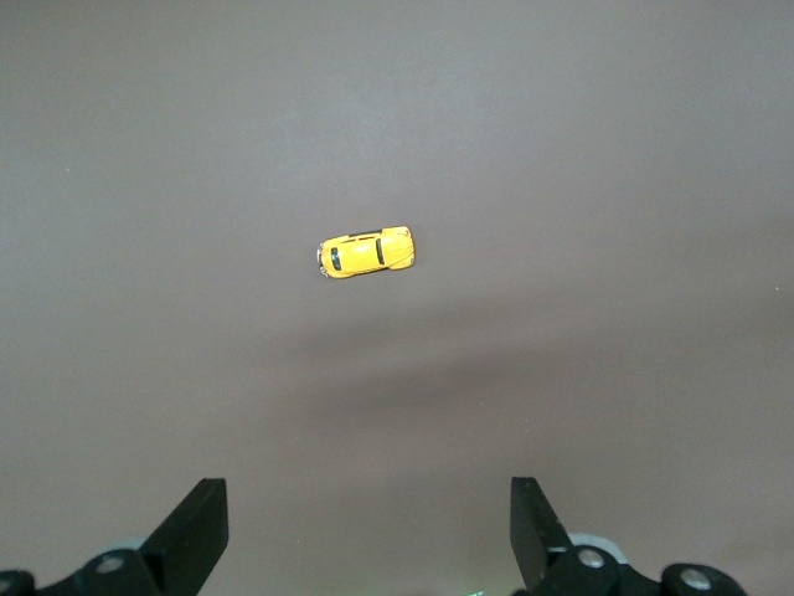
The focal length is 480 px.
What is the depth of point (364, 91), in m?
0.52
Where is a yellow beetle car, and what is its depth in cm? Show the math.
Pixel: (349, 255)
Endpoints: (318, 260), (414, 245)
Apparent span = sqrt((414 - 318)**2 + (260 - 245)**2) = 97 px
Physical span ~ 10.9 cm
Distance from the camera = focal length * physical span / apparent span = 480 * 10.9 / 97 = 53.9 cm
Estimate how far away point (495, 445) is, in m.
0.61
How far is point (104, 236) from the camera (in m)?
0.55
